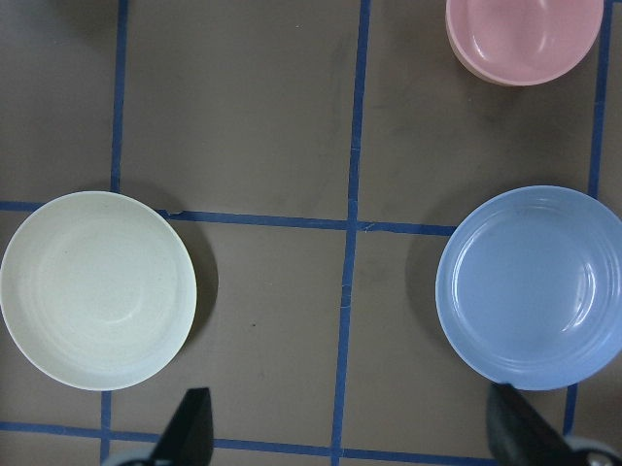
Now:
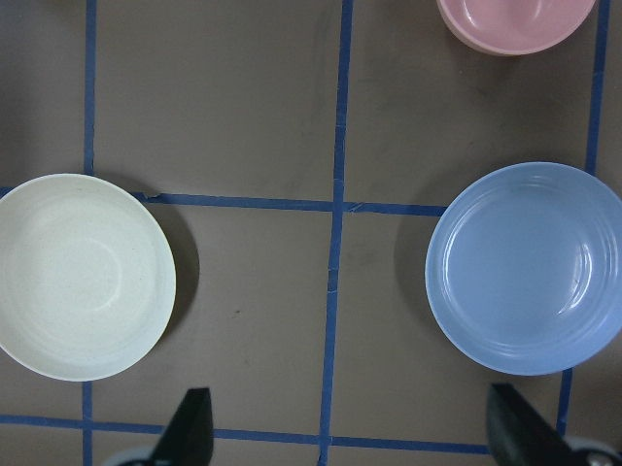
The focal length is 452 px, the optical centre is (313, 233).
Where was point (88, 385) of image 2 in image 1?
[108, 395]
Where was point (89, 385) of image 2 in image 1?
[109, 395]
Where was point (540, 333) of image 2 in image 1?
[546, 350]
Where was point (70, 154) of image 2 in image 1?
[98, 173]
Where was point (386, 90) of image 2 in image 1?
[399, 116]
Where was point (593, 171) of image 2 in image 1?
[595, 195]
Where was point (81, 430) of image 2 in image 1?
[98, 439]
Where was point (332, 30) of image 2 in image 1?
[349, 60]
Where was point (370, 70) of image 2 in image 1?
[384, 97]
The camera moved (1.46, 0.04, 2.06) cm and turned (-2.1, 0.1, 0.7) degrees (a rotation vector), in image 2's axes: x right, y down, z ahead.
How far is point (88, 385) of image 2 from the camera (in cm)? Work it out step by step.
Match in image 1: (108, 395)
Lens distortion: small
Without the rotation = (108, 395) rotated by (2.1, -0.1, -0.7) degrees = (111, 379)
Shift in x = 111 − 88 = 23 px
Pixels from centre = 111 − 313 = -202 px
Depth = (focal length × move right − pixels from centre × move ahead) ÷ shift = (452 × 1.46 − (-202) × 2.06) ÷ 23 = (659.92 − (-416.12)) ÷ 23 = 1076.04 ÷ 23 = 46.8 cm
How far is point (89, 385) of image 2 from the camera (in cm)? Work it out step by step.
Match in image 1: (109, 395)
Lens distortion: small
Without the rotation = (109, 395) rotated by (2.1, -0.1, -0.7) degrees = (112, 379)
Shift in x = 112 − 89 = 23 px
Pixels from centre = 112 − 313 = -201 px
Depth = (focal length × move right − pixels from centre × move ahead) ÷ shift = (452 × 1.46 − (-201) × 2.06) ÷ 23 = (659.92 − (-414.06)) ÷ 23 = 1073.98 ÷ 23 = 46.7 cm
